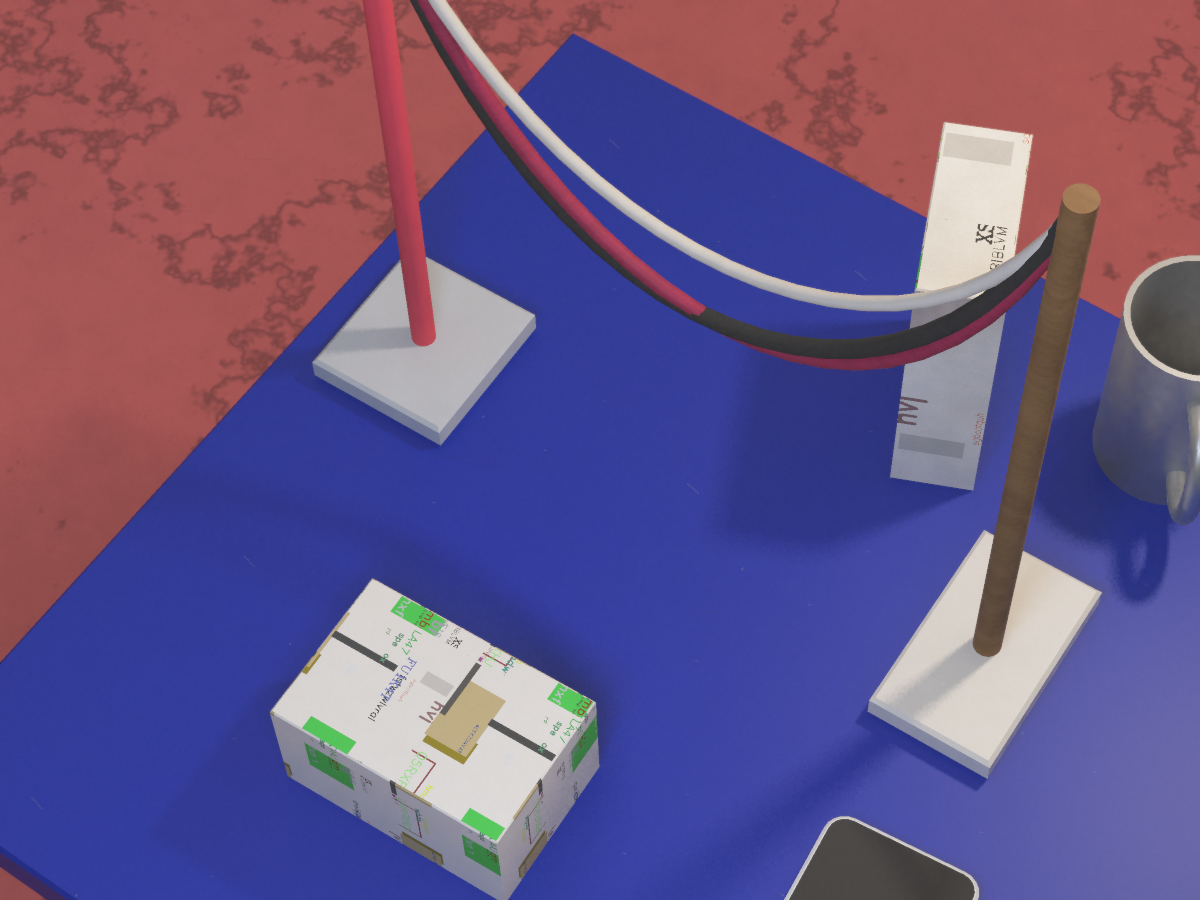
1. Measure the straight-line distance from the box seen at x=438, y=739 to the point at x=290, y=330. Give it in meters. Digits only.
0.969
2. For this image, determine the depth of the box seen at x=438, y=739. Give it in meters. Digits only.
1.142
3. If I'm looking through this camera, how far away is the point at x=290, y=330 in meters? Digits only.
2.071
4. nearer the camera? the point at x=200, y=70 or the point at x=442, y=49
point at x=442, y=49
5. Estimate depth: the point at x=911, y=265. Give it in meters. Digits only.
1.349
